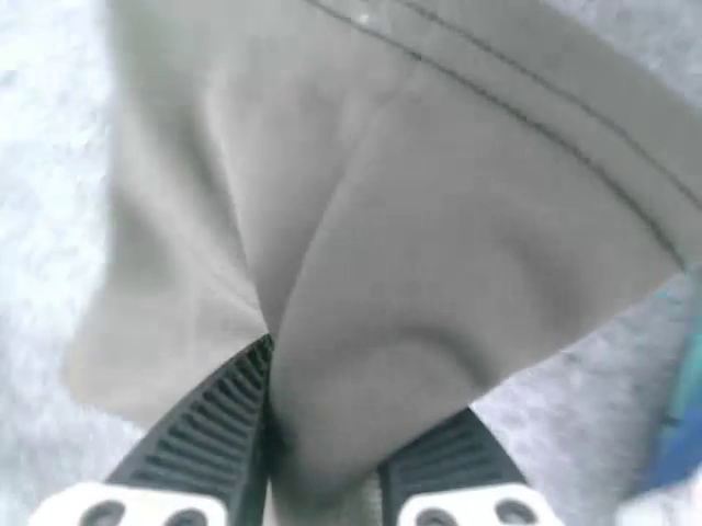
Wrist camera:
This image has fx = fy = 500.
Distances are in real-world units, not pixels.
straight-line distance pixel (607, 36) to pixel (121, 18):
15.5 cm.
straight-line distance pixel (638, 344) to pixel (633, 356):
0.5 cm.
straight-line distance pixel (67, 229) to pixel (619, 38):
21.1 cm.
